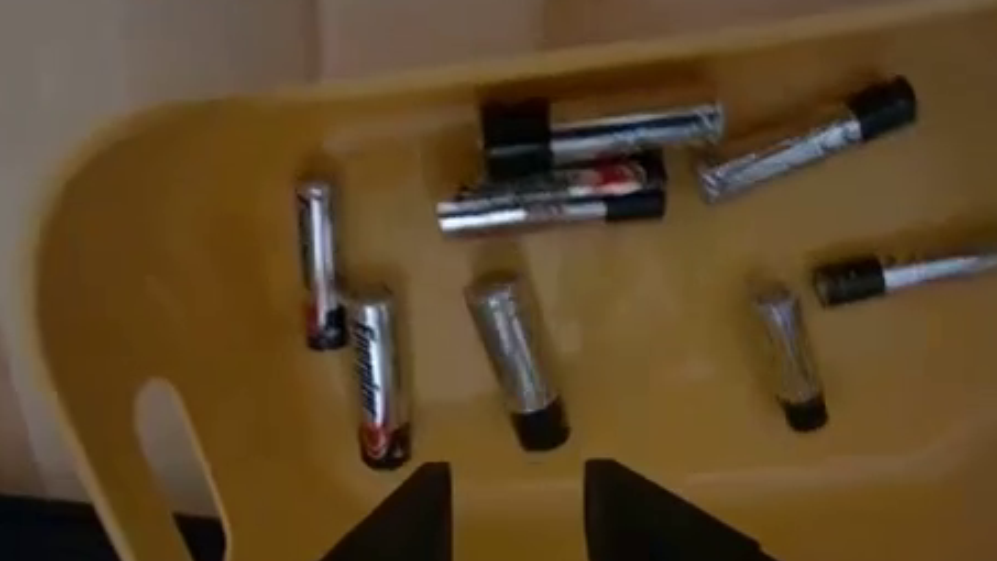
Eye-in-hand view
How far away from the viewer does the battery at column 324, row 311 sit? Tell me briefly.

Estimated at 174 mm.

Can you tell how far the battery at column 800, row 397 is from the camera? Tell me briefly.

The depth is 180 mm.

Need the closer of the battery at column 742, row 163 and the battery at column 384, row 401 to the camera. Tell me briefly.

The battery at column 742, row 163 is nearer the lens.

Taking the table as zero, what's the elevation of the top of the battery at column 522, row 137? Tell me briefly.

Its top is 17 mm up.

